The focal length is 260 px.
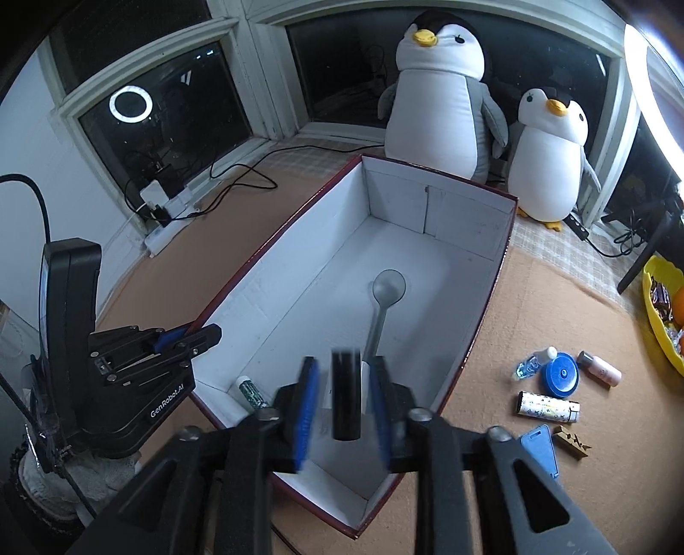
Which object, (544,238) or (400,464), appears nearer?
(400,464)

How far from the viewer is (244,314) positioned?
9.28 inches

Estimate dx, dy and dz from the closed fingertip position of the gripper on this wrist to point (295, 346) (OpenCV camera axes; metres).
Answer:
(-0.052, 0.016, 0.146)

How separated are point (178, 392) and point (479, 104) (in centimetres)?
44.6

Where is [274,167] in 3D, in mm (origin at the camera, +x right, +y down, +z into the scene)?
(-146, -274, 500)

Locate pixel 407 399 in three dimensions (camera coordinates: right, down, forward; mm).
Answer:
(24, 38, 90)

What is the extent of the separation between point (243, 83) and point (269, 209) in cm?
38.0

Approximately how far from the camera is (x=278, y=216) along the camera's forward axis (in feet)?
1.32

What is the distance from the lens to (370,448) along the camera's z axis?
0.21 m

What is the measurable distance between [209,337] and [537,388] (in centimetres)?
31.1

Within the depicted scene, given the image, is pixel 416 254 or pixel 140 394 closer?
pixel 140 394

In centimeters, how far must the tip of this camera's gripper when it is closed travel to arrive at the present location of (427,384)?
13.9

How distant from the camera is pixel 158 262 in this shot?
0.40 meters

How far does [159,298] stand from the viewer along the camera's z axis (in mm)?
354

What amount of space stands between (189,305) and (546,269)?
49.8 cm

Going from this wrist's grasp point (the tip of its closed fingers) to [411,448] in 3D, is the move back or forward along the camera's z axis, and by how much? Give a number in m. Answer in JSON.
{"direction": "back", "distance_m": 0.061}

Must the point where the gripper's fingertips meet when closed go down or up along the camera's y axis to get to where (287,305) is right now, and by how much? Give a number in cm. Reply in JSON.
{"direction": "up", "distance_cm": 2.7}

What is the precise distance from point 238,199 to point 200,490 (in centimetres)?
49.8

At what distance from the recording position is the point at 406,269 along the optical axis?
1.004 ft

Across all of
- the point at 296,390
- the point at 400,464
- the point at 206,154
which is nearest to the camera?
the point at 400,464

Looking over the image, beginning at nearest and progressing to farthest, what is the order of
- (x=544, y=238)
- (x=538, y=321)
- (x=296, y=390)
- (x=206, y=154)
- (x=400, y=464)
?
(x=400, y=464)
(x=296, y=390)
(x=538, y=321)
(x=544, y=238)
(x=206, y=154)

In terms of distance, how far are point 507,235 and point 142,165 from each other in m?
0.58

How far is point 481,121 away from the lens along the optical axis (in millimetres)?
274

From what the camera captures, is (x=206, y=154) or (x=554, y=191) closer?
(x=554, y=191)

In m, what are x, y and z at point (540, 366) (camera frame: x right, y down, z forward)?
(0.182, 0.065, 0.187)

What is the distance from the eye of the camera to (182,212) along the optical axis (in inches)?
16.87

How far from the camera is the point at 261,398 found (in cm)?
24.0
